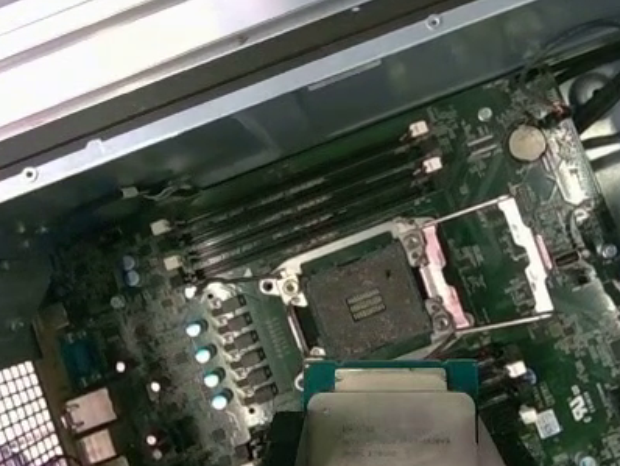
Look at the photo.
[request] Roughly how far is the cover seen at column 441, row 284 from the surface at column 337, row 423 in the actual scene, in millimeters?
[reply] Roughly 180 millimetres.
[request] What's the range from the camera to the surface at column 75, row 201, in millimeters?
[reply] Roughly 288 millimetres.
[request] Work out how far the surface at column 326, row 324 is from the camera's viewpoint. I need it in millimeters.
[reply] Roughly 338 millimetres.
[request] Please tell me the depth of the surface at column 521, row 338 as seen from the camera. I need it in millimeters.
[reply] Roughly 330 millimetres.
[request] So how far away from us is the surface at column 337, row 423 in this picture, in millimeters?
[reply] Roughly 158 millimetres.
